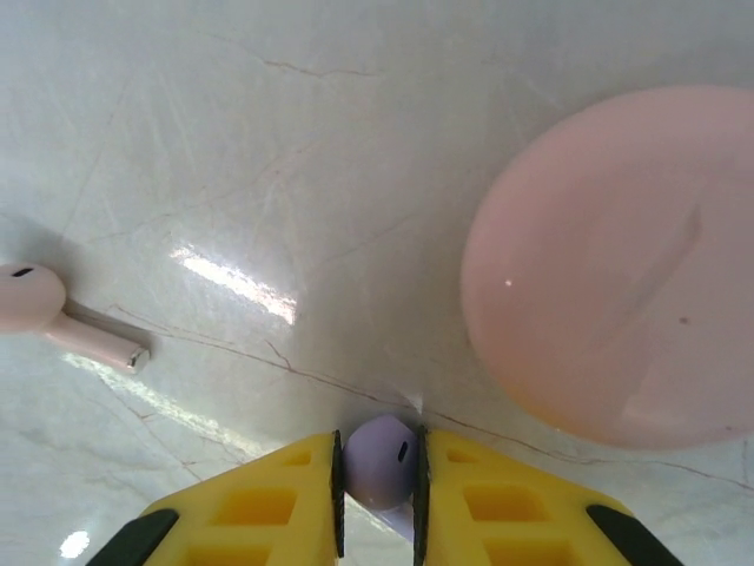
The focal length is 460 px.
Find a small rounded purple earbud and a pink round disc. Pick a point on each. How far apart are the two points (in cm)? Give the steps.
Small rounded purple earbud: at (381, 460), depth: about 8.2 cm
Pink round disc: at (642, 183), depth: about 5.7 cm
Offset in the image plane: about 5.4 cm
Depth offset = 8.2 - 5.7 = 2.5 cm
Distance = sqrt(offset in the image plane^2 + depth offset^2) = sqrt(5.4^2 + 2.5^2) = 6.0 cm
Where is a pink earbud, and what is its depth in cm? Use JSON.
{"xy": [32, 294], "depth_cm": 8.4}
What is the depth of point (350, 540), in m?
0.106
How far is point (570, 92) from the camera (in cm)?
6.5
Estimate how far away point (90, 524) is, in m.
0.119
